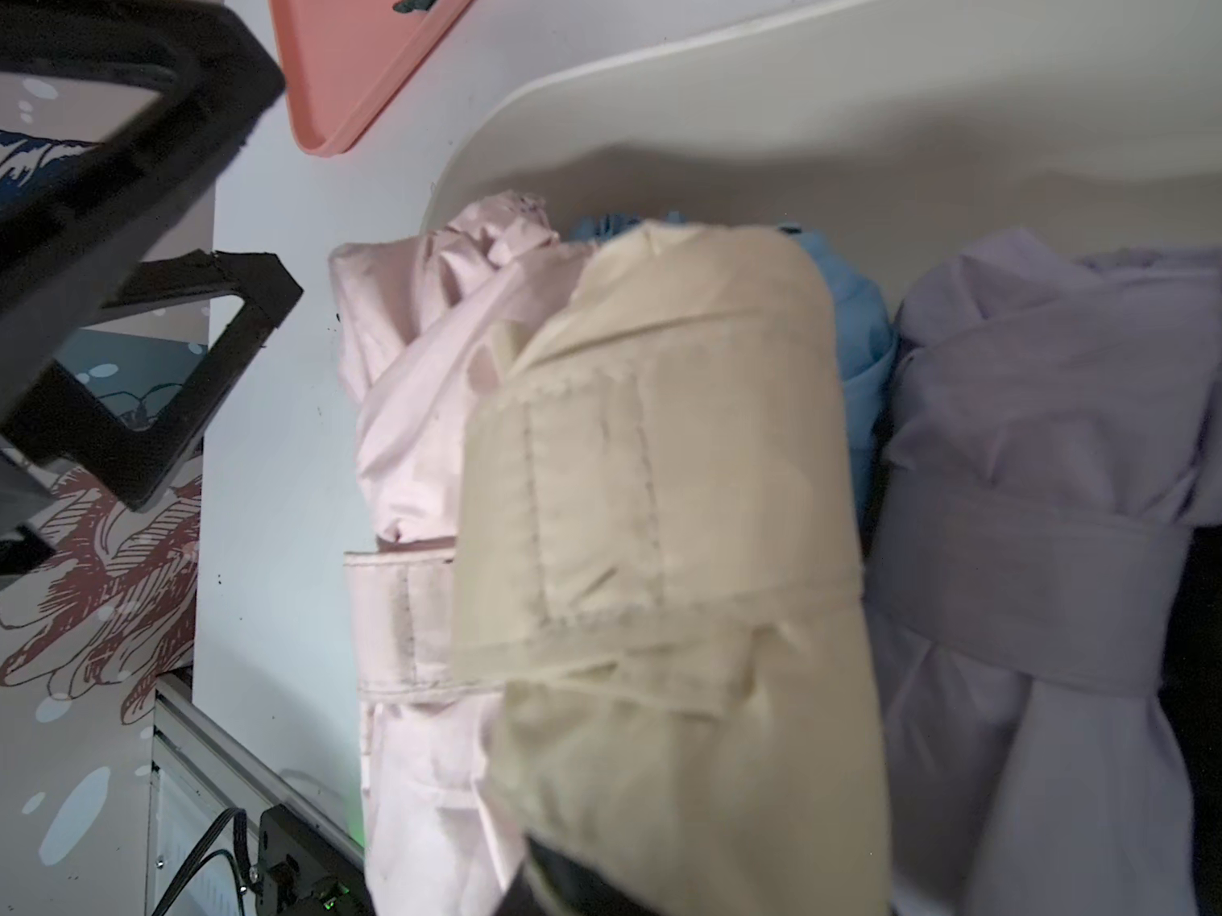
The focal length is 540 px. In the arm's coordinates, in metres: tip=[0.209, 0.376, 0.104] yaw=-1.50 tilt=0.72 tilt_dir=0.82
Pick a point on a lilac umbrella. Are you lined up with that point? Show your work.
Lilac umbrella: at (1041, 441)
Going straight down, the gripper lands at: (763, 694)
Error right in the image ≈ 0.054 m
Error up in the image ≈ 0.052 m
Image right, in the arm's axes = (cos(yaw), sin(yaw)) = (cos(-1.50), sin(-1.50)) = (0.071, -0.997)
Image up, in the arm's axes = (-sin(yaw), cos(yaw)) = (0.997, 0.071)
Move = error right × image right + error up × image up = 0.054 × (0.071, -0.997) + 0.052 × (0.997, 0.071) = (0.056, -0.050) m
Target = tip + move = (0.209, 0.376) + (0.056, -0.050) = (0.265, 0.326) m
Length of the move = √(0.056² + (-0.050)²) = 0.075 m
Lined up (within 0.02 m)? 0.075 ≥ 0.02, so no
